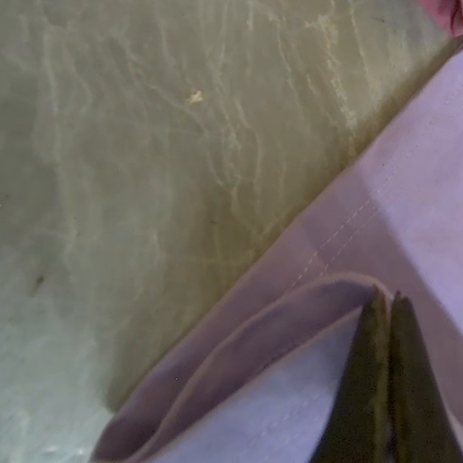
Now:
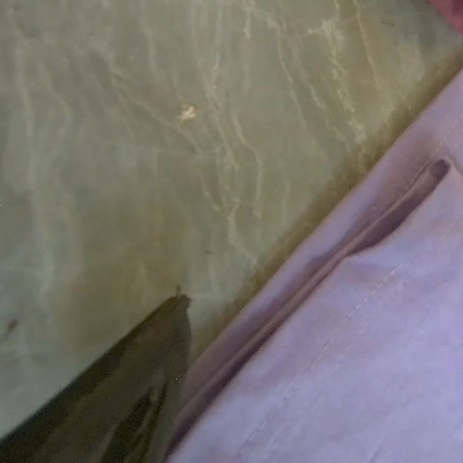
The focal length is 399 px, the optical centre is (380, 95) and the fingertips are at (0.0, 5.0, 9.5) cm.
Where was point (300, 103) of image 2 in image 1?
[297, 90]
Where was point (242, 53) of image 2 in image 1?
[245, 44]
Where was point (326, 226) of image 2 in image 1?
[319, 202]
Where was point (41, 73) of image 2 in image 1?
[66, 57]
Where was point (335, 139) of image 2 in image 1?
[328, 124]
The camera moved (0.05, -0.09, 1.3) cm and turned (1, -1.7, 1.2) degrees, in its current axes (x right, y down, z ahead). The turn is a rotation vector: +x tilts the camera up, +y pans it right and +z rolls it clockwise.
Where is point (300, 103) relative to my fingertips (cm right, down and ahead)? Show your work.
Same point in image 1: (297, 90)
Lens distortion: small
Without the rotation = (297, 90) rotated by (-1, 1.7, -1.2) degrees = (309, 99)
Parallax in x = 309 - 300 = 9 px, too small to triangulate
Depth by eye ≈ 12.4 cm
Right of the camera = (x - centre x) · depth / focal length = (300 - 380) · 12.4 / 399 = -2.5 cm
Down from the camera = (y - centre y) · depth / focal length = (103 - 95) · 12.4 / 399 = 0.2 cm
From the fingertips = (right, down, depth) - fingertips = (-2.5, 0.2, 12.4) - (0.0, 5.0, 9.5) = (-2.5, -4.8, 2.9) cm
If I closed now, would that point be between the fingertips? no
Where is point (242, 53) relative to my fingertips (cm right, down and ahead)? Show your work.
Same point in image 1: (245, 44)
Lens distortion: small
Without the rotation = (245, 44) rotated by (-1, 1.7, -1.2) degrees = (257, 54)
Parallax in x = 257 - 242 = 15 px
Pixels from centre = 257 - 380 = -123 px
Depth = (focal length · move right - pixels from centre · move ahead) / parallax = (399 · 0.05 - (-123) · 1.3) / 15 = (19.95 - (-159.9)) / 15 = 179.85 / 15 = 12.0 cm
Right of the camera = (x - centre x) · depth / focal length = (242 - 380) · 12.0 / 399 = -4.2 cm
Down from the camera = (y - centre y) · depth / focal length = (53 - 95) · 12.0 / 399 = -1.3 cm
From the fingertips = (right, down, depth) - fingertips = (-4.2, -1.3, 12.0) - (0.0, 5.0, 9.5) = (-4.2, -6.3, 2.5) cm
If I closed now, would that point be between the fingertips? no
